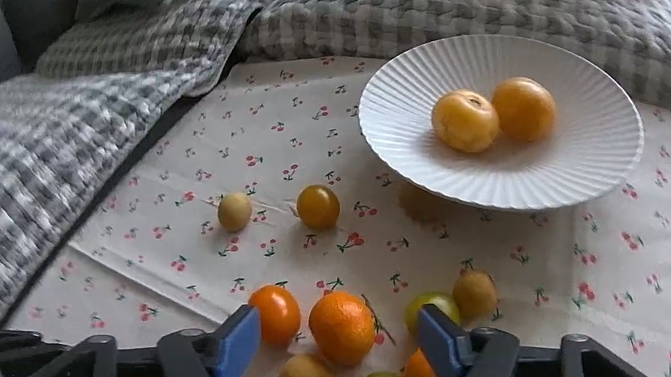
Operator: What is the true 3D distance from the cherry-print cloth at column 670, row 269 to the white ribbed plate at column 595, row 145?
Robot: ~10.2 cm
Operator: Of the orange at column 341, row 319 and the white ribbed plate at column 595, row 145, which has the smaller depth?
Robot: the orange
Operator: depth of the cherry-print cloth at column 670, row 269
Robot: ~20.7 cm
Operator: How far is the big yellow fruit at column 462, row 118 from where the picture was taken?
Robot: ~26.8 cm
